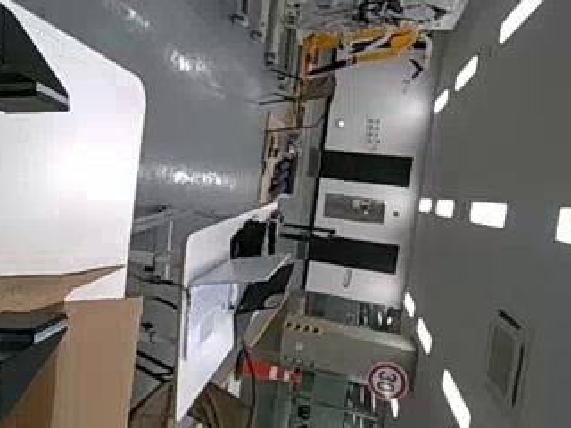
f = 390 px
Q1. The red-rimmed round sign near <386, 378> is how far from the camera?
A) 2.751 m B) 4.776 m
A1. B)

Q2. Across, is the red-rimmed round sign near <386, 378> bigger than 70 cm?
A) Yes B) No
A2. B)

